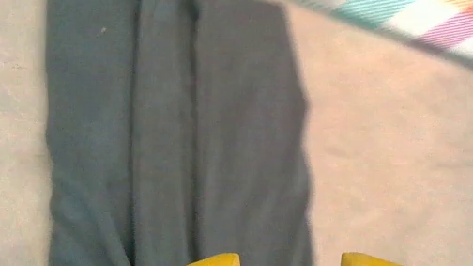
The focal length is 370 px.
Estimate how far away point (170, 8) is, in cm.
35.7
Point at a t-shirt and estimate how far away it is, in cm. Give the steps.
Position in the image: (181, 122)
Endpoints: (48, 149), (300, 147)
Apparent size = √((300 − 48)² + (149 − 147)²) = 252 px
Physical size ≈ 23.1 cm
Distance = focal length × physical size ÷ apparent size = 370 × 23.1 ÷ 252 = 33.9 cm
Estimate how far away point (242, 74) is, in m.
0.39
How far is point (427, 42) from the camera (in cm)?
62.6
